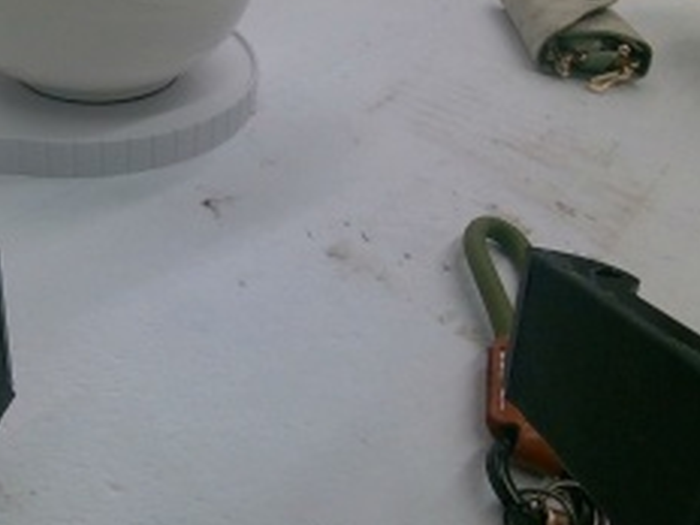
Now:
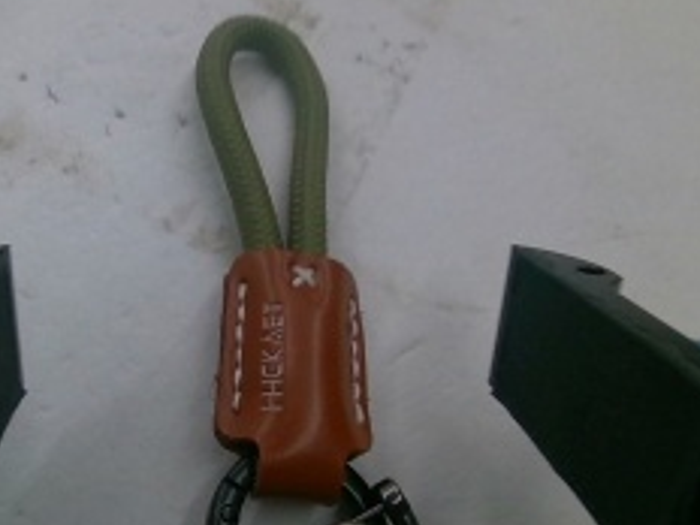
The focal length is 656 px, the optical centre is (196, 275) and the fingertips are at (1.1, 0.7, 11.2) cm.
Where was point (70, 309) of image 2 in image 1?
[385, 350]
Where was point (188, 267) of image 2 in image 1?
[456, 344]
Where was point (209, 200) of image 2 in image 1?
[467, 312]
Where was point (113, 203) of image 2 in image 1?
[407, 301]
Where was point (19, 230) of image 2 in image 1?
[352, 303]
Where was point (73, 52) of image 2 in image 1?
[377, 217]
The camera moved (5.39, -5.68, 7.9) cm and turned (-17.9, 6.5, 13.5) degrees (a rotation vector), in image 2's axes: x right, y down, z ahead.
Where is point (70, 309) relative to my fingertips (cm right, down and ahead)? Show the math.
Match in image 1: (385, 350)
Lens distortion: small
Corrected for the turn = (385, 350) rotated by (17.9, -6.5, -13.5) degrees = (298, 108)
Parallax in x = 298 − 70 = 228 px
Pixels from centre = 298 − 196 = 102 px
Depth = (focal length × move right − pixels from centre × move ahead) / parallax = (656 × 5.39 − 102 × 7.9) / 228 = (3535.84 − 805.8) / 228 = 2730.04 / 228 = 12.0 cm
Right of the camera = (x − centre x) × depth / focal length = (70 − 196) × 12.0 / 656 = -2.3 cm
Down from the camera = (y − centre y) × depth / focal length = (309 − 275) × 12.0 / 656 = 0.6 cm
From the fingertips = (right, down, depth) − fingertips = (-2.3, 0.6, 12.0) − (1.1, 0.7, 11.2) = (-3.4, -0.1, 0.8) cm
Is that point where the fingertips would close? maybe
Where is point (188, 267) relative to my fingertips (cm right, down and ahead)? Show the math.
Match in image 1: (456, 344)
Lens distortion: small
Corrected for the turn = (456, 344) rotated by (17.9, -6.5, -13.5) degrees = (364, 86)
Parallax in y = 86 − 267 = -181 px
Pixels from centre = 86 − 275 = -189 px
Depth = (focal length × move down − pixels from centre × move ahead) / parallax = (656 × (-5.68) − (-189) × 7.9) / (-181) = (-3726.08 − (-1493.1)) / (-181) = -2232.98 / (-181) = 12.3 cm
Right of the camera = (x − centre x) × depth / focal length = (188 − 196) × 12.3 / 656 = -0.2 cm
Down from the camera = (y − centre y) × depth / focal length = (267 − 275) × 12.3 / 656 = -0.2 cm
From the fingertips = (right, down, depth) − fingertips = (-0.2, -0.2, 12.3) − (1.1, 0.7, 11.2) = (-1.3, -0.9, 1.1) cm
Is that point where the fingertips would close? maybe
